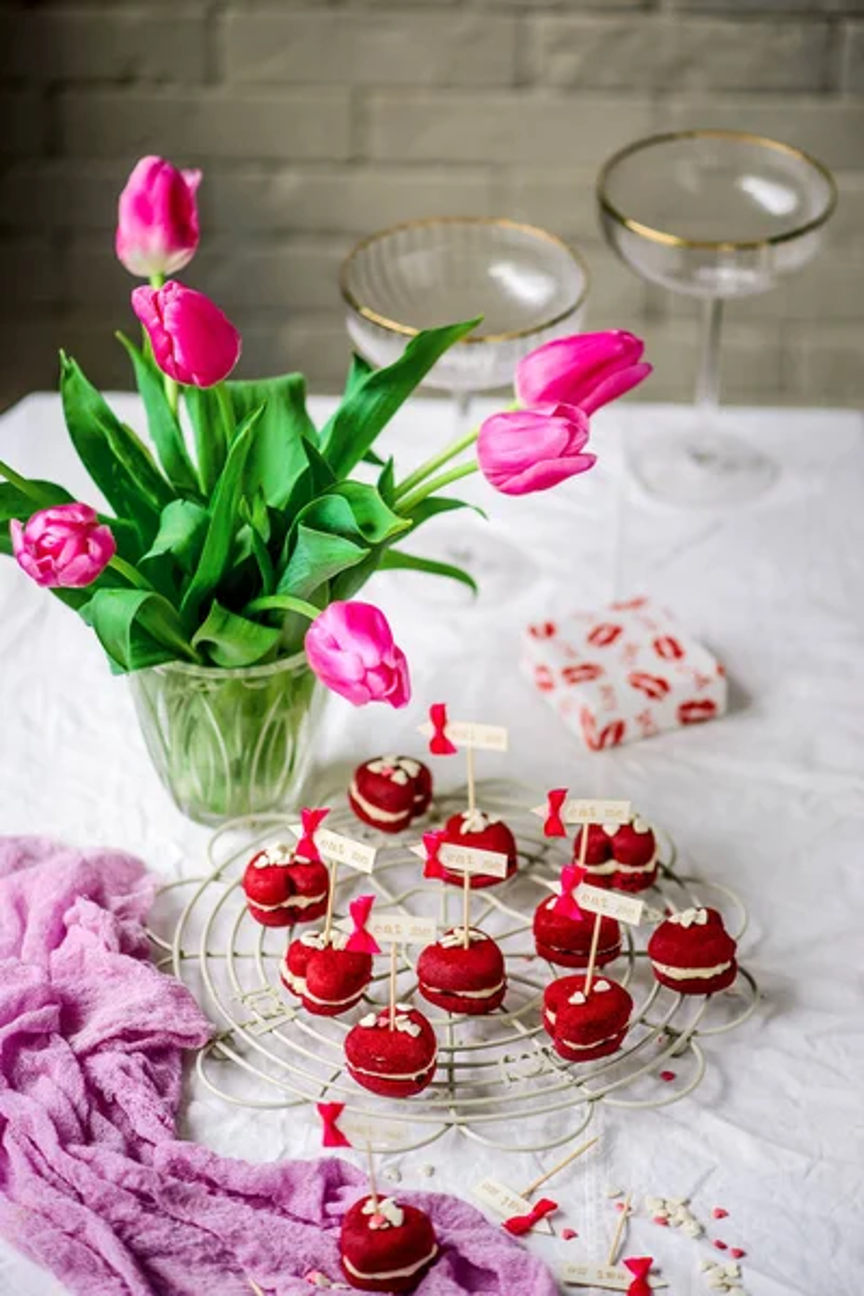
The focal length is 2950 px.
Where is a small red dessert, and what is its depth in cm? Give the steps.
Position in the image: (463, 973)
Edges: (417, 960), (506, 988)
Size in the image = sqrt((506 - 417)^2 + (988 - 960)^2) = 93 px
Physical size ≈ 4.1 cm
Depth = focal length * physical size / size in the image = 2950 * 4.1 / 93 = 130.1 cm
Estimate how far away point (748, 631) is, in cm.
162.3
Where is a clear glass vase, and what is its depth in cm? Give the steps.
Position in the image: (227, 733)
Edges: (143, 731), (312, 735)
Size in the image = sqrt((312 - 143)^2 + (735 - 731)^2) = 169 px
Physical size ≈ 8.1 cm
Depth = focal length * physical size / size in the image = 2950 * 8.1 / 169 = 141.4 cm
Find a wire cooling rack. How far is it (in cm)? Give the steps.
Position in the image: (471, 1050)
Edges: (156, 955), (744, 1020)
Size in the image = sqrt((744 - 156)^2 + (1020 - 955)^2) = 592 px
Physical size ≈ 26.5 cm
Depth = focal length * physical size / size in the image = 2950 * 26.5 / 592 = 132.1 cm
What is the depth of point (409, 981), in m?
1.352
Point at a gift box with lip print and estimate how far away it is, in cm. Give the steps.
Position in the image: (623, 672)
Edges: (523, 655), (724, 690)
Size in the image = sqrt((724 - 523)^2 + (690 - 655)^2) = 204 px
Physical size ≈ 10.6 cm
Depth = focal length * physical size / size in the image = 2950 * 10.6 / 204 = 153.3 cm
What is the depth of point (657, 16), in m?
2.135
